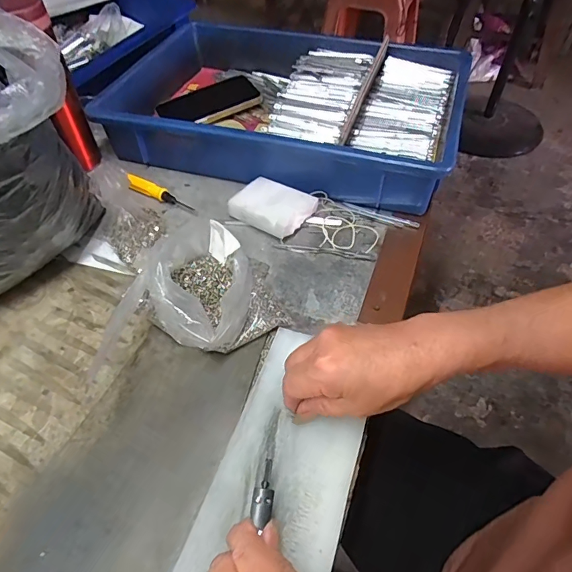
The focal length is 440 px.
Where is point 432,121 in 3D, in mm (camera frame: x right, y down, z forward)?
(173, -195, 519)

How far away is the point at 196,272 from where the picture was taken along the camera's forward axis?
0.428m

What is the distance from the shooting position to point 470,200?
143.6 cm

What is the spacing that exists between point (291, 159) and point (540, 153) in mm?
1441

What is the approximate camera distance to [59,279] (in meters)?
0.441

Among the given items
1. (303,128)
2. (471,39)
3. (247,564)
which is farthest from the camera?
(471,39)

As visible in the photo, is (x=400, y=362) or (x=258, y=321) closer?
(x=400, y=362)

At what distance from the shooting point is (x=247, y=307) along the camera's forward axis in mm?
394

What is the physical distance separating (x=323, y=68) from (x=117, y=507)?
0.570 meters

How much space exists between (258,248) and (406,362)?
233mm

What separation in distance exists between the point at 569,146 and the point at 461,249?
0.668 metres

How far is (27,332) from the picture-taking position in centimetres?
40.0

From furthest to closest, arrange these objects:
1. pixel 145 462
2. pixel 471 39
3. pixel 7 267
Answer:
pixel 471 39 > pixel 7 267 > pixel 145 462

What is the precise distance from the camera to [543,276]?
3.994ft

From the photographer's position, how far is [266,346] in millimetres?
391

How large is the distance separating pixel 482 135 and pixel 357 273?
1.429 metres

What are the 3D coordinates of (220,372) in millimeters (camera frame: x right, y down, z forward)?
(-56, 74, 372)

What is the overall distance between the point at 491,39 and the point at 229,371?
1987mm

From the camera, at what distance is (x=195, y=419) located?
0.349 meters

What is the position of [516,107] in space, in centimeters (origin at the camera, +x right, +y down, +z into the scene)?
(91.4, -70.9, 173.7)

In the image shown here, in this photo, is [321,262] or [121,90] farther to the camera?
[121,90]

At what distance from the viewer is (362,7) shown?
1.502 m
